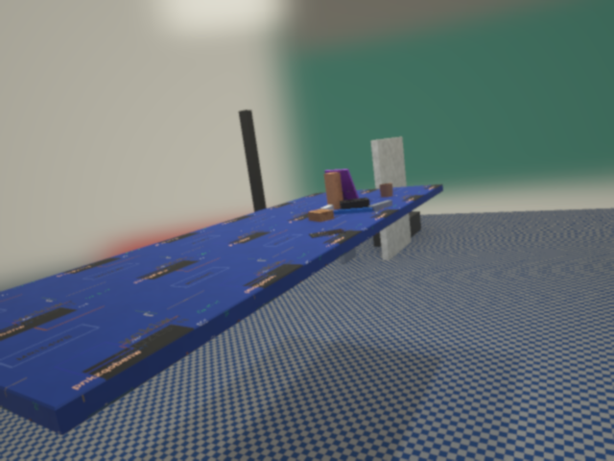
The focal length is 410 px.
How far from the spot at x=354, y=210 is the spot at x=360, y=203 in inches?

2

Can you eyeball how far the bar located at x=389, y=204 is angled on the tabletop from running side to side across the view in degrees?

43

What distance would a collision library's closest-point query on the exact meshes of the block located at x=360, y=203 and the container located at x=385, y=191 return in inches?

8

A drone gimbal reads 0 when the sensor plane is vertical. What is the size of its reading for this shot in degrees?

11

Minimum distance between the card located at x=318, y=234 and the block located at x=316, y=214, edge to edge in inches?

6

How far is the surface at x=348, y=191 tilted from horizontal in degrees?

73

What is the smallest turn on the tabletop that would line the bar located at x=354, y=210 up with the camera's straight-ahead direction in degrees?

70

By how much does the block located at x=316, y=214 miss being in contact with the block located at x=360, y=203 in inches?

3

